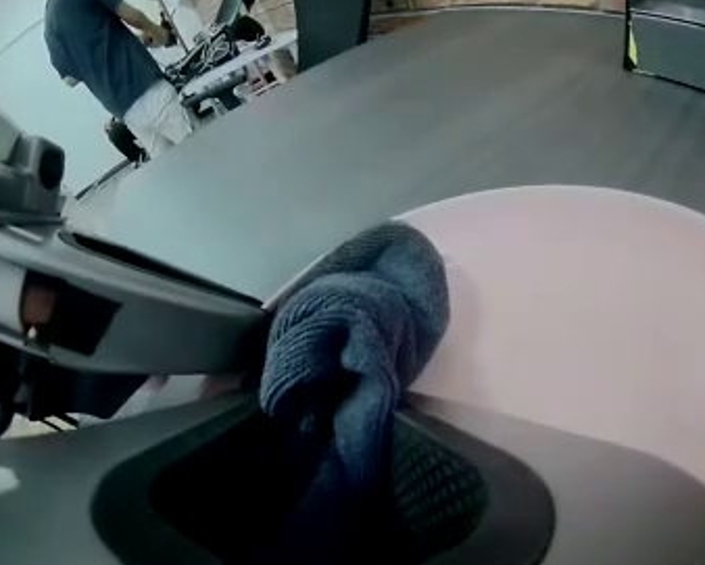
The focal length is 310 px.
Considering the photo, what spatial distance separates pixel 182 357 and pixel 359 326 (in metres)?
0.058

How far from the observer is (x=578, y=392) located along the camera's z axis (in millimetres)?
103

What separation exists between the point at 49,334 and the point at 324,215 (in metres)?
0.178

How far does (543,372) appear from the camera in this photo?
112 mm

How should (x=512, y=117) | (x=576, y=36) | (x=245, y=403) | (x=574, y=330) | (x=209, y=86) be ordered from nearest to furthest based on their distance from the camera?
1. (x=245, y=403)
2. (x=574, y=330)
3. (x=512, y=117)
4. (x=576, y=36)
5. (x=209, y=86)

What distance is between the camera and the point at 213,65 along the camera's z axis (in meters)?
1.045

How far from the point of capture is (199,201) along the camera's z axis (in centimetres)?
30.1

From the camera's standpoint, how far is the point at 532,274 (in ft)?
0.417

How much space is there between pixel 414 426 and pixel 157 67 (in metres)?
1.455

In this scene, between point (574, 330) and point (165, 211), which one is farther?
point (165, 211)

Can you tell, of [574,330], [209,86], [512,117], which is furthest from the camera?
[209,86]

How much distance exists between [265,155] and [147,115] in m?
1.141

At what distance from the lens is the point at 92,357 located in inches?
3.00

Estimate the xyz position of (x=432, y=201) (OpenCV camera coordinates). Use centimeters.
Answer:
(5.2, -5.1, 19.5)

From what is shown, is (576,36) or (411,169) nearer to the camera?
(411,169)

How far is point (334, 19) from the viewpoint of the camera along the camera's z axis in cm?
63.8

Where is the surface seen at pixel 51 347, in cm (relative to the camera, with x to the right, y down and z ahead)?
(-8.7, 2.2, 7.0)

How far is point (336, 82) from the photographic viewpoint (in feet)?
1.340

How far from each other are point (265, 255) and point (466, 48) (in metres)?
0.400

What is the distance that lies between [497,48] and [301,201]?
0.343m

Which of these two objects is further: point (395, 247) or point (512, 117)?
point (512, 117)

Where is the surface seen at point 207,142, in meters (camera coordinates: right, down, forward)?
(-0.222, -0.211, 0.421)

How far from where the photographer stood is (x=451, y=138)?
0.231m
